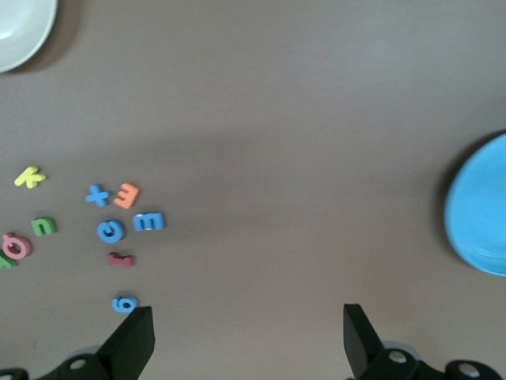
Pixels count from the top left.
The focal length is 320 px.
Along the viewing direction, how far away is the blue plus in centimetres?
42 cm
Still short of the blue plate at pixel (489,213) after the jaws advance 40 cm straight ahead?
no
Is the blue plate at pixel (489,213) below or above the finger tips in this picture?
above
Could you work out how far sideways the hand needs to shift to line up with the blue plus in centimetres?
left by 21 cm
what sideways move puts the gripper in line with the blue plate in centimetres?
right by 30 cm
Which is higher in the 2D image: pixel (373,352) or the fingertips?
the fingertips
